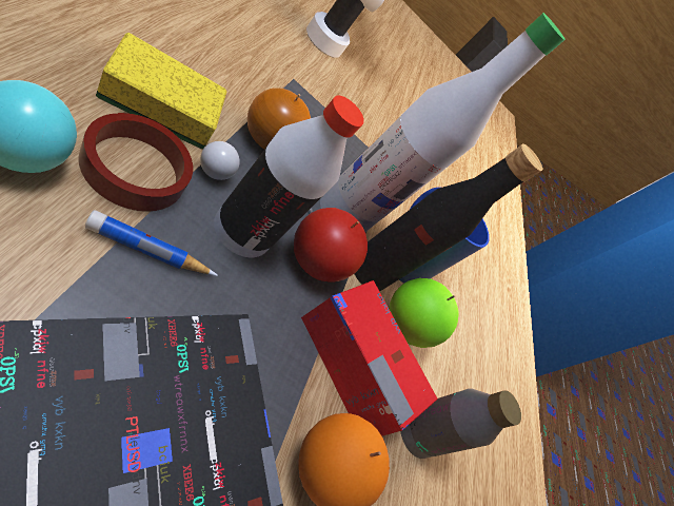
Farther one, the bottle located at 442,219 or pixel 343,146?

Between pixel 343,146 and the bottle located at 442,219, the one that lies farther from the camera is the bottle located at 442,219.

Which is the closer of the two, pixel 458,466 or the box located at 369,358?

Measured from the camera, the closer of pixel 458,466 and the box located at 369,358 is the box located at 369,358.

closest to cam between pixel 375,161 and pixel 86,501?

Depth-wise, of pixel 375,161 and pixel 86,501, the nearer is pixel 86,501.

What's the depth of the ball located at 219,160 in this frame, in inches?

The distance from the camera to the ball located at 219,160 comes out to 17 inches.

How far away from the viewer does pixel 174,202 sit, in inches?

The range from the camera to pixel 174,202 is 16 inches.

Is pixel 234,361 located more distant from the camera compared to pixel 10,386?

Yep.

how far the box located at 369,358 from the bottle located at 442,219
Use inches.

The distance of the box located at 369,358 from the bottle located at 442,219 is about 6 inches.

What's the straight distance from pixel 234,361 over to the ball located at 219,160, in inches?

The real-world distance between pixel 234,361 and the ball located at 219,160 is approximately 8 inches.

